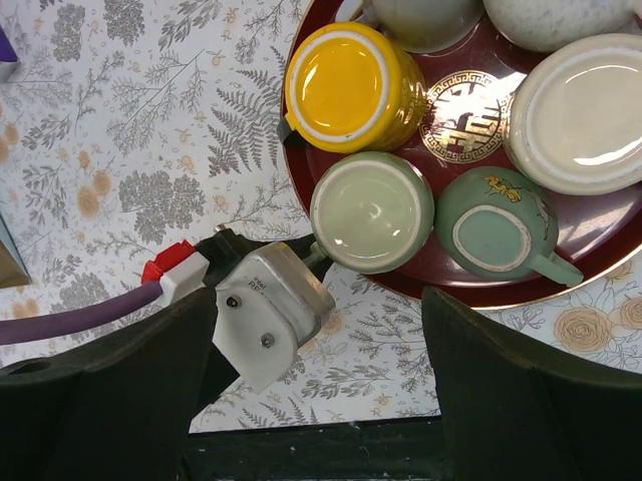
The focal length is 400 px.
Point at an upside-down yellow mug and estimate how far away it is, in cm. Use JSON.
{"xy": [346, 85], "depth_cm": 25.4}
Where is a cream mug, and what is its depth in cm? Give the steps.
Pixel: (582, 110)
Opposite edges: (573, 42), (573, 194)
Span in pixels = 194 - 42 = 152 px
Actual span ≈ 8.0 cm
Distance from the camera = focal length · actual span / span in pixels = 400 · 8.0 / 152 = 21.1 cm
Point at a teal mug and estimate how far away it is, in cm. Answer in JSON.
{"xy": [497, 235], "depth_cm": 26.2}
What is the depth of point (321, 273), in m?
0.282
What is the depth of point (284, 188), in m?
0.389
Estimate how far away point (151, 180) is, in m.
0.455
